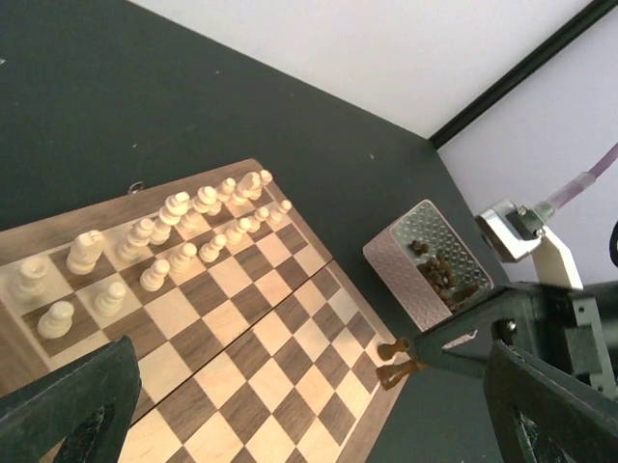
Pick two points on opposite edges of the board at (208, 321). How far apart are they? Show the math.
Actual size ≈ 31.0 cm
Edges: (8, 320), (377, 322)
Size in pixels = √((377 - 8)² + (322 - 320)²) = 369 px
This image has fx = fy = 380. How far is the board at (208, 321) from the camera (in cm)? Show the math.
Depth = focal length · actual size / size in pixels = 380 · 31.0 / 369 = 31.9 cm
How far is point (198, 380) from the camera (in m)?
0.256
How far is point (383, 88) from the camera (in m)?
0.785
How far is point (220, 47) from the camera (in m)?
0.563
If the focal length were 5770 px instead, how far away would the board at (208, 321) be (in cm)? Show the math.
Depth = focal length · actual size / size in pixels = 5770 · 31.0 / 369 = 484.7 cm
